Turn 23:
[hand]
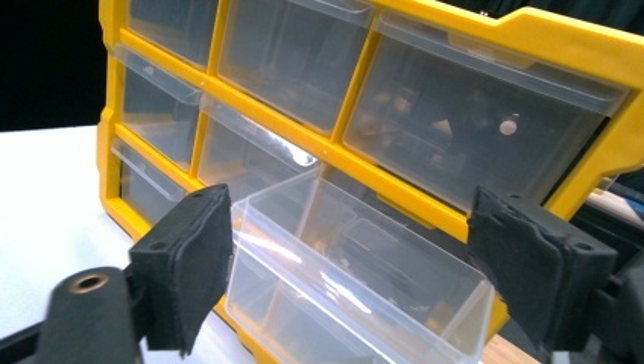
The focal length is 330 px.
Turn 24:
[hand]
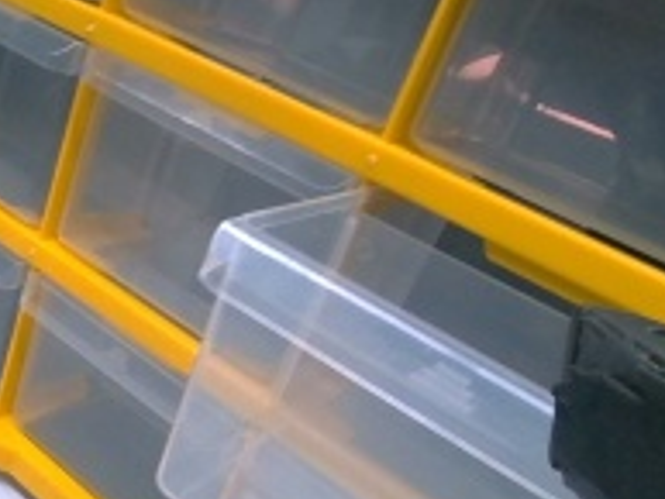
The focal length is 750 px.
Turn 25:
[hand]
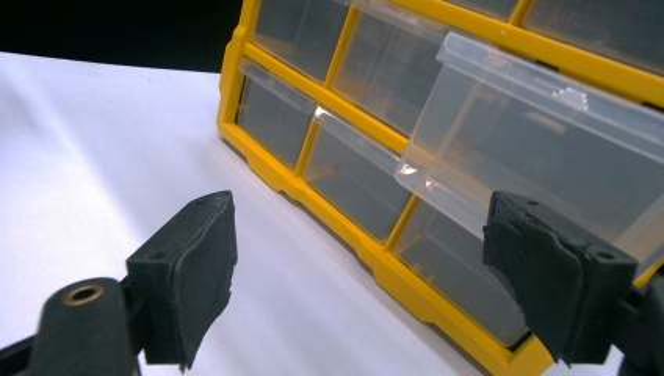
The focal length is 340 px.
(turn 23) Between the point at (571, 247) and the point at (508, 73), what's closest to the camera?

Checking the point at (571, 247) against the point at (508, 73), the one with less depth is the point at (571, 247).

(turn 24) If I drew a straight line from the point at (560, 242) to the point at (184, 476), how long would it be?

The segment joining the point at (560, 242) and the point at (184, 476) has a length of 11.7 cm.

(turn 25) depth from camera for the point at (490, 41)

Relative to the camera, the point at (490, 41) sits at a depth of 21.3 cm.

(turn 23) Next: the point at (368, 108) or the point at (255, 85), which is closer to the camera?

The nearer to the camera, of the point at (368, 108) and the point at (255, 85), is the point at (368, 108).

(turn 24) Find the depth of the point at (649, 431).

The range from the camera to the point at (649, 431) is 8.7 cm.

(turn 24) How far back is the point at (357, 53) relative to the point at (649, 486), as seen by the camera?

The point at (357, 53) sits deeper in the scene than the point at (649, 486), by 14.9 cm.

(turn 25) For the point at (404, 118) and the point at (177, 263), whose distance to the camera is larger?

Between the point at (404, 118) and the point at (177, 263), the greater distance from the camera belongs to the point at (404, 118).

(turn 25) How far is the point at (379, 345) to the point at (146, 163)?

The actual distance between the point at (379, 345) and the point at (146, 163) is close to 26.8 cm.

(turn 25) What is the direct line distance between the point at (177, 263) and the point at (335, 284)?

A string stretched from the point at (177, 263) to the point at (335, 284) would measure 22.6 cm.

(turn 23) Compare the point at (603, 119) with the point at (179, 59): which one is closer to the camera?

Weighing the point at (603, 119) against the point at (179, 59) for camera distance, the nearer is the point at (603, 119).

